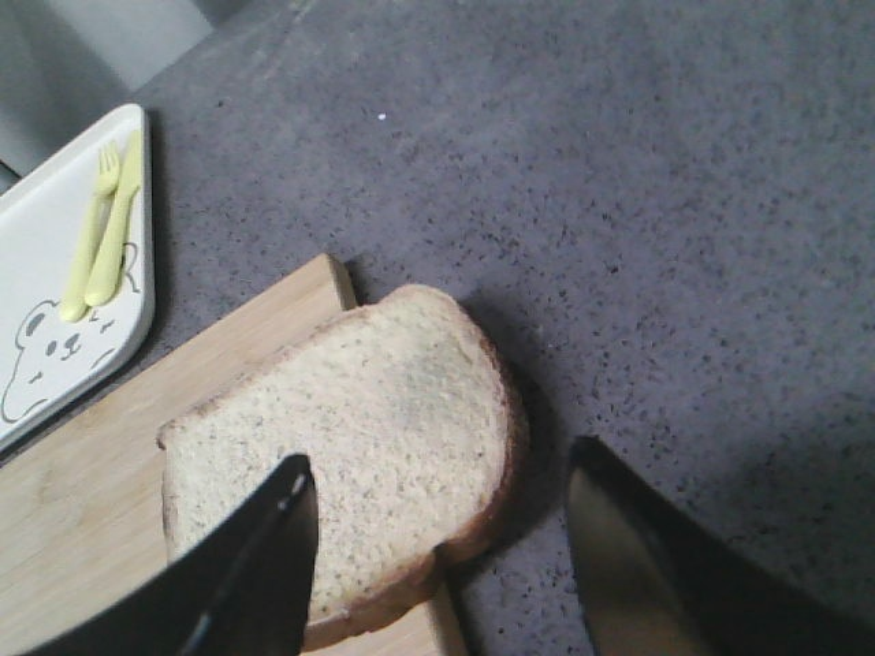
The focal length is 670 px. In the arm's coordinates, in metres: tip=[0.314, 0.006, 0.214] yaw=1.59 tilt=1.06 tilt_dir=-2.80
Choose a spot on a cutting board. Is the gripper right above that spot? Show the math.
Cutting board: at (79, 495)
Spot straight below the gripper: (640, 612)
Error right in the picture: about -0.238 m
Error up in the picture: about 0.073 m
Picture right, in the arm's axes = (cos(yaw), sin(yaw)) = (cos(1.59), sin(1.59)) = (-0.019, 1.000)
Picture up, in the arm's axes = (-sin(yaw), cos(yaw)) = (-1.000, -0.019)
Move = error right * picture right + error up * picture up = -0.238 * (-0.019, 1.000) + 0.073 * (-1.000, -0.019) = (-0.068, -0.239) m
New position = tip + move = (0.314, 0.006) + (-0.068, -0.239) = (0.246, -0.233) m
Length of the move = sqrt((-0.068)^2 + (-0.239)^2) = 0.248 m
Lined up (within 0.02 m)? 0.248 >= 0.02, so no
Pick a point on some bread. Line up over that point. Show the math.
Bread: at (399, 402)
Spot straight below the gripper: (640, 612)
Error right in the picture: about -0.058 m
Error up in the picture: about 0.066 m
Picture right, in the arm's axes = (cos(yaw), sin(yaw)) = (cos(1.59), sin(1.59)) = (-0.019, 1.000)
Picture up, in the arm's axes = (-sin(yaw), cos(yaw)) = (-1.000, -0.019)
Move = error right * picture right + error up * picture up = -0.058 * (-0.019, 1.000) + 0.066 * (-1.000, -0.019) = (-0.065, -0.059) m
New position = tip + move = (0.314, 0.006) + (-0.065, -0.059) = (0.249, -0.053) m
Length of the move = sqrt((-0.065)^2 + (-0.059)^2) = 0.088 m
Lined up already (within 0.02 m)? 0.088 >= 0.02, so no
